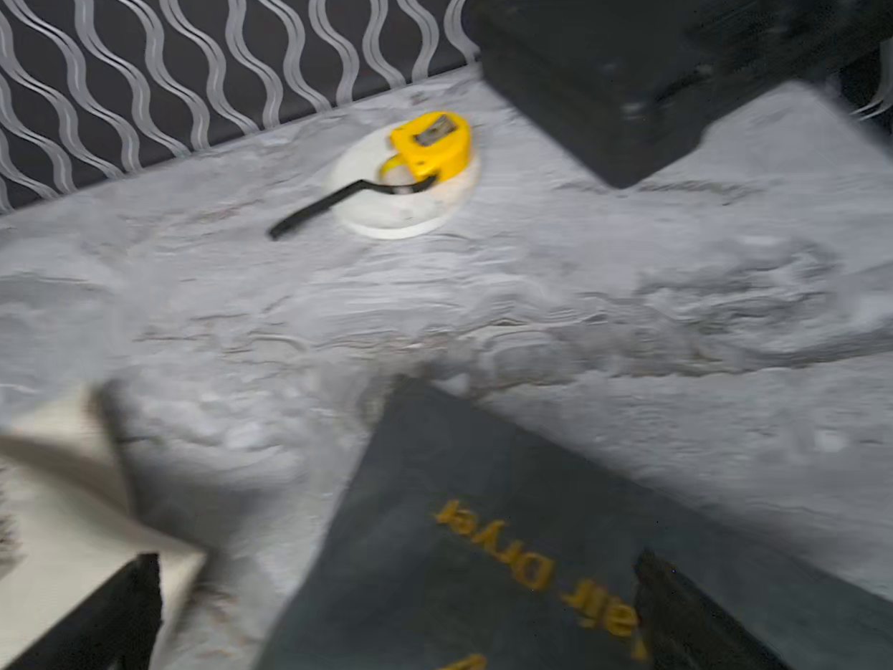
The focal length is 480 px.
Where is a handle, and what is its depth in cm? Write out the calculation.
Pixel: (355, 187)
Edges: (268, 235), (365, 180)
Span in the image = sqrt((365 - 268)^2 + (235 - 180)^2) = 112 px
Actual span: about 8.8 cm
Distance from the camera = focal length * actual span / span in the image = 480 * 8.8 / 112 = 37.7 cm
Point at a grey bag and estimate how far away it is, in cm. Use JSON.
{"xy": [455, 638], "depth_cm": 16.2}
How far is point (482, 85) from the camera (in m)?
0.446
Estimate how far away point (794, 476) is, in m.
0.221
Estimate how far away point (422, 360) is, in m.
0.302
